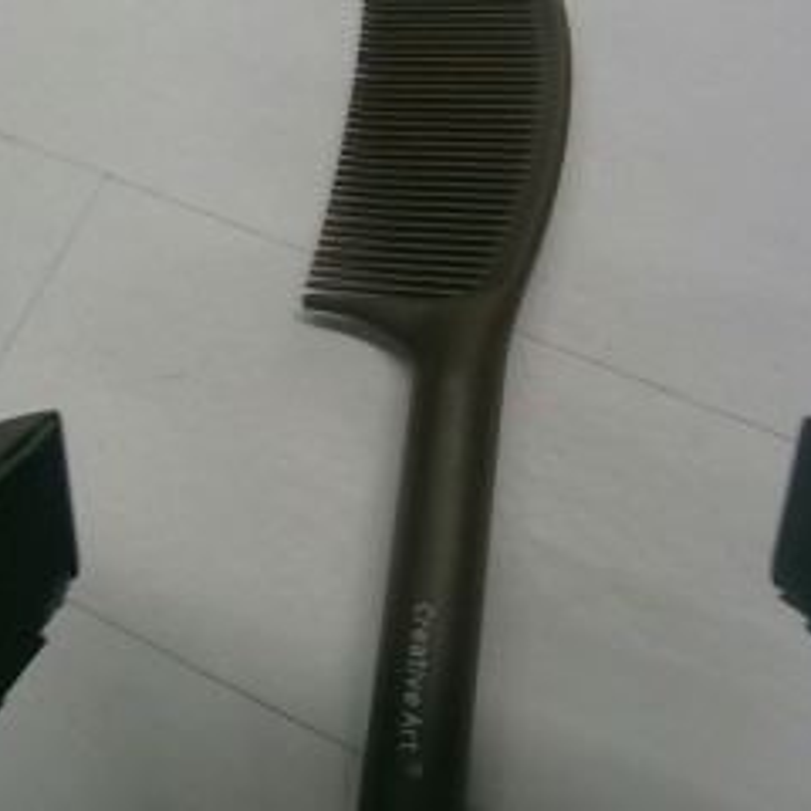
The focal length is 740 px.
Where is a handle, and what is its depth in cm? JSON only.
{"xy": [420, 711], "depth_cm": 12.9}
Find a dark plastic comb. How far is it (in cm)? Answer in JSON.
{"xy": [451, 157], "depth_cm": 17.0}
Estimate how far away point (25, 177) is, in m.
0.185
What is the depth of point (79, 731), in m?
0.152
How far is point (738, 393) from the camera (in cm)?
15.5
